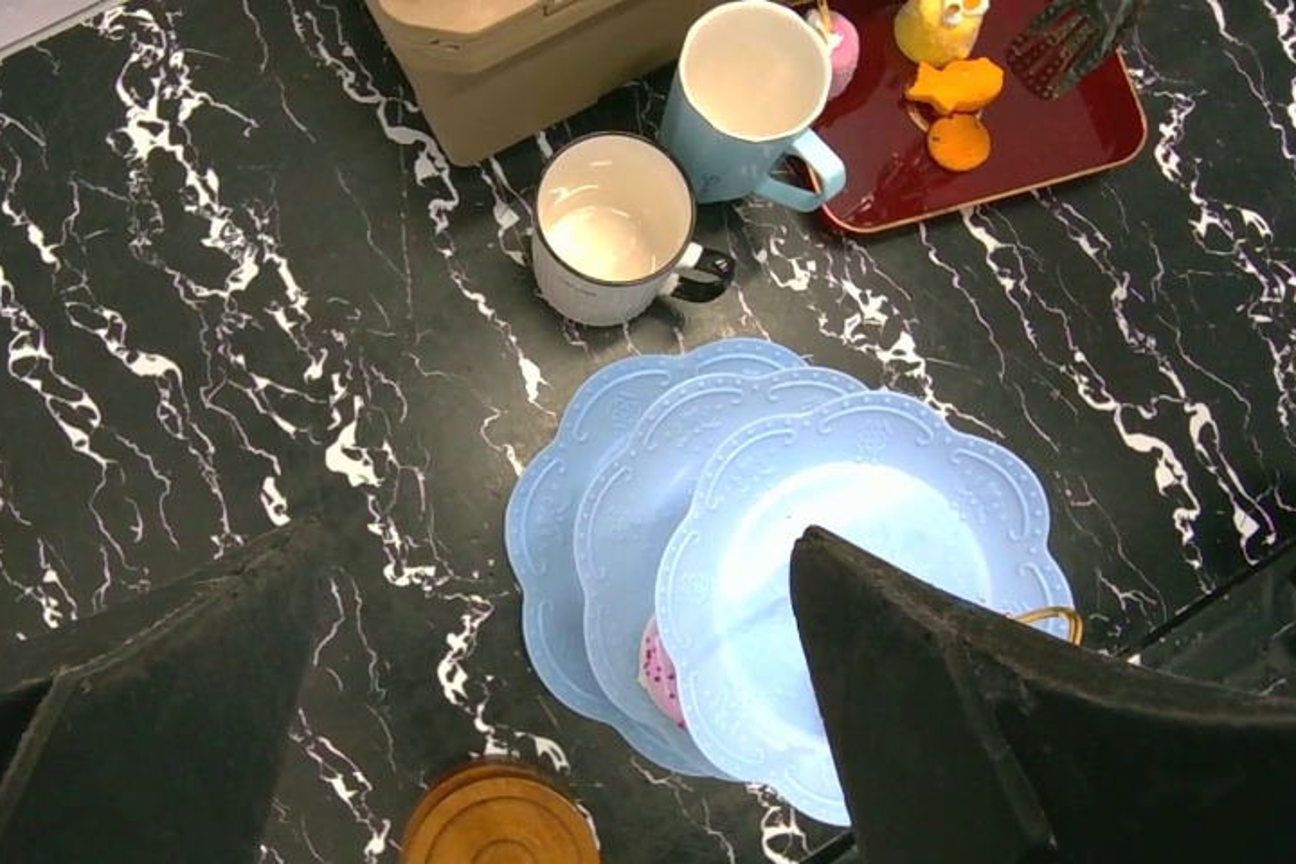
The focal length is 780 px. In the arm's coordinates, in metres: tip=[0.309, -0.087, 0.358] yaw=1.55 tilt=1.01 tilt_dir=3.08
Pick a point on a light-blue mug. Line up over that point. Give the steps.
Light-blue mug: pixel (755, 62)
Going straight down, the gripper lands at: (521, 539)
Gap right in the picture ≈ 0.120 m
Gap up in the picture ≈ 0.256 m
Picture right, in the arm's axes = (cos(yaw), sin(yaw)) = (cos(1.55), sin(1.55)) = (0.021, 1.000)
Picture up, in the arm's axes = (-sin(yaw), cos(yaw)) = (-1.000, 0.021)
Move = gap right × picture right + gap up × picture up = 0.120 × (0.021, 1.000) + 0.256 × (-1.000, 0.021) = (-0.253, 0.125) m
New position = tip + move = (0.309, -0.087) + (-0.253, 0.125) = (0.056, 0.038) m
Distance to move = √((-0.253)² + 0.125²) = 0.282 m
Lined up to begin with (within 0.02 m)? 0.282 ≥ 0.02, so no
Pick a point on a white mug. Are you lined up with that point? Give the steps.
White mug: pixel (618, 256)
Going straight down, the gripper lands at: (521, 539)
Gap right in the picture ≈ 0.048 m
Gap up in the picture ≈ 0.150 m
Picture right, in the arm's axes = (cos(yaw), sin(yaw)) = (cos(1.55), sin(1.55)) = (0.021, 1.000)
Picture up, in the arm's axes = (-sin(yaw), cos(yaw)) = (-1.000, 0.021)
Move = gap right × picture right + gap up × picture up = 0.048 × (0.021, 1.000) + 0.150 × (-1.000, 0.021) = (-0.149, 0.051) m
New position = tip + move = (0.309, -0.087) + (-0.149, 0.051) = (0.160, -0.036) m
Distance to move = √((-0.149)² + 0.051²) = 0.157 m
Lined up (within 0.02 m)? 0.157 ≥ 0.02, so no
